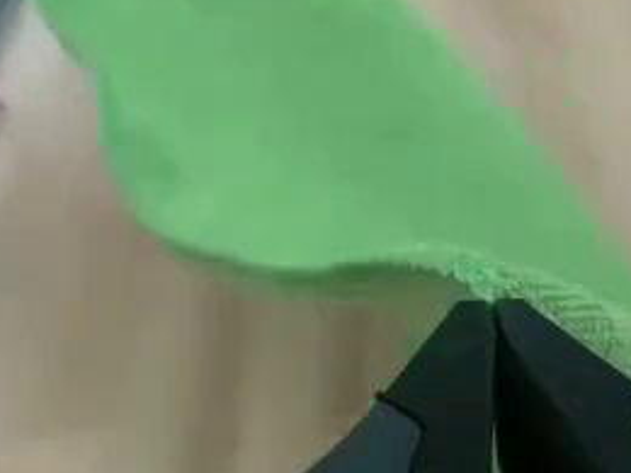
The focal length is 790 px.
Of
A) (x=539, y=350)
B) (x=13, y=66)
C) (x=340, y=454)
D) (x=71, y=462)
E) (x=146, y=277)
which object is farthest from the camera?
(x=13, y=66)

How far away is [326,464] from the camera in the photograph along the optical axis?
64 mm

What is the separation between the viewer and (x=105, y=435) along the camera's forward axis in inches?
12.40

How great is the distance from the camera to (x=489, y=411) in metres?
0.07

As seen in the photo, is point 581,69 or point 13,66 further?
point 13,66

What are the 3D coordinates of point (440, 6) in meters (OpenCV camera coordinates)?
(0.073, -0.134, 0.445)

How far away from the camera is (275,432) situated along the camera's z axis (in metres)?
0.30

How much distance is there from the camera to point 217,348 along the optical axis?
0.33 metres

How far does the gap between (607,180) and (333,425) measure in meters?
0.16

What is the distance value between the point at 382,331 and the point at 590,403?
0.25 metres

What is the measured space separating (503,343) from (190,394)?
0.24m

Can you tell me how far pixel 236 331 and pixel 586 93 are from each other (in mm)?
206

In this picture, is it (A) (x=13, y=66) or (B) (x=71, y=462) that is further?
(A) (x=13, y=66)

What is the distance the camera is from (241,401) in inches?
12.27

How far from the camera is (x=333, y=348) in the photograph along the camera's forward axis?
12.52 inches

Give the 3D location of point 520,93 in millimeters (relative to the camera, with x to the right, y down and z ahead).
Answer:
(105, -73, 389)

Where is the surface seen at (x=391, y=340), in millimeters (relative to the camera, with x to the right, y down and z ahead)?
(31, 41, 315)

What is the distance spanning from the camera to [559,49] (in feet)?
1.33

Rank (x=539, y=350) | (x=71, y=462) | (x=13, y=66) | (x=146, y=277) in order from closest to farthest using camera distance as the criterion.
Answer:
(x=539, y=350) < (x=71, y=462) < (x=146, y=277) < (x=13, y=66)

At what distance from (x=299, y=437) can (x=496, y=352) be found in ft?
0.72

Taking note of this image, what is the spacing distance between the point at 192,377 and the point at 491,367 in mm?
253

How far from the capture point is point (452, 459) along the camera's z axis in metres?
0.06
